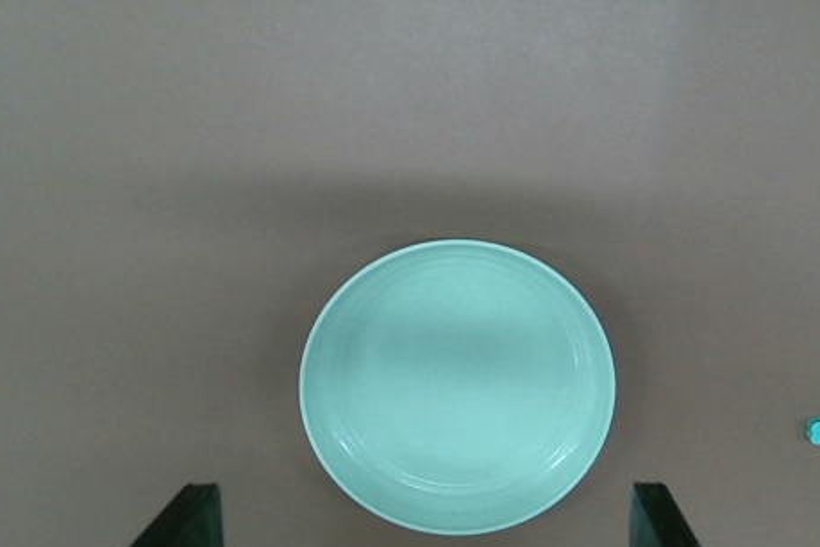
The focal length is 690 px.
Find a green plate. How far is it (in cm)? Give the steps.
Position in the image: (456, 372)
Opposite edges: (301, 387), (613, 387)
Apparent size = 613 − 301 = 312 px
Physical size ≈ 19.6 cm
Distance from the camera = focal length × physical size ÷ apparent size = 690 × 19.6 ÷ 312 = 43.3 cm
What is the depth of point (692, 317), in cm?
45.3
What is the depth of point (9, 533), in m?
0.476
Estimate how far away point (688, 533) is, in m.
0.125
